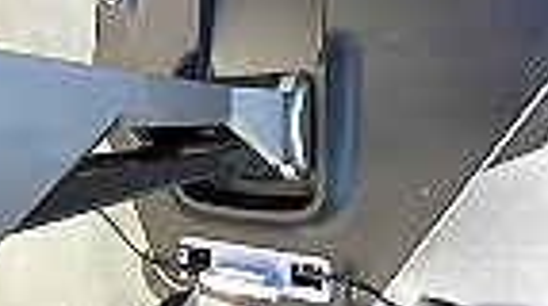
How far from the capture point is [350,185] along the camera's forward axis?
0.39 m

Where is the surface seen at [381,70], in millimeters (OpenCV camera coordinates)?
(119, -92, 391)

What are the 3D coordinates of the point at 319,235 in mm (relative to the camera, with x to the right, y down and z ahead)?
(53, 96, 409)

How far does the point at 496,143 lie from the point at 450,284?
41.1 centimetres

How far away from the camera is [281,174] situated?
369mm

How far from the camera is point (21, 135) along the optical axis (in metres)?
0.14

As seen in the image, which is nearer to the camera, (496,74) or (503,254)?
(496,74)

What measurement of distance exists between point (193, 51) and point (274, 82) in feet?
0.66

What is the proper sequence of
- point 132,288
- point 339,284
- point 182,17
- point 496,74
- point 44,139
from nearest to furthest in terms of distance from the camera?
1. point 44,139
2. point 496,74
3. point 339,284
4. point 182,17
5. point 132,288

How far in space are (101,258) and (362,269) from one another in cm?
84.9

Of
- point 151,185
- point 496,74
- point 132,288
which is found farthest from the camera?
point 132,288

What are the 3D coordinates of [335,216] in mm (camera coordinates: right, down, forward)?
(69, 72, 398)

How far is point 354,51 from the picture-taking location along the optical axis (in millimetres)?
399

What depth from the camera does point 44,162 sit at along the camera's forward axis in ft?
0.47

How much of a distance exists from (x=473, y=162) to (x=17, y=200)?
0.38 m

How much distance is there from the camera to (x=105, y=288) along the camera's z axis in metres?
0.99

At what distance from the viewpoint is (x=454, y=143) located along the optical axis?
364 millimetres

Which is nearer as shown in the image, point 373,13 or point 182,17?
point 373,13

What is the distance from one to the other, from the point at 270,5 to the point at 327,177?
0.27m

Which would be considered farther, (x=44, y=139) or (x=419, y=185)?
(x=419, y=185)

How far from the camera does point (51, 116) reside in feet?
0.48

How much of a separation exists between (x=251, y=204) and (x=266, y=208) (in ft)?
0.10

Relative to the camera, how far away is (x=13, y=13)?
3.242ft
